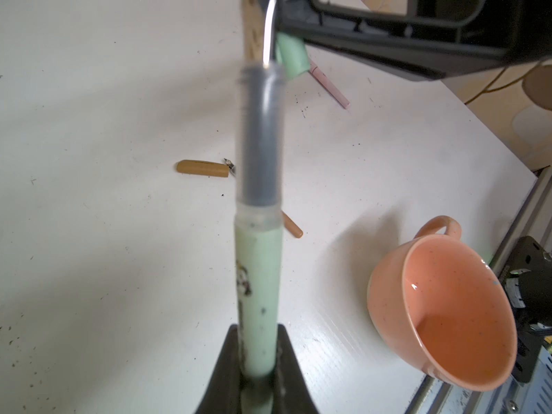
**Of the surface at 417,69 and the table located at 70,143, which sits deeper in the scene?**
table located at 70,143

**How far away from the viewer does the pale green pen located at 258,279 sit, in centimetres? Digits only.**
5.6

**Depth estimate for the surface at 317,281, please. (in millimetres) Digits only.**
263

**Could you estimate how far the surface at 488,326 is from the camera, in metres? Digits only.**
0.235

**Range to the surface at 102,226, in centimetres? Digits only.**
21.4

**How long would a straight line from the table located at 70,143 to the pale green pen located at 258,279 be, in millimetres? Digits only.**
291

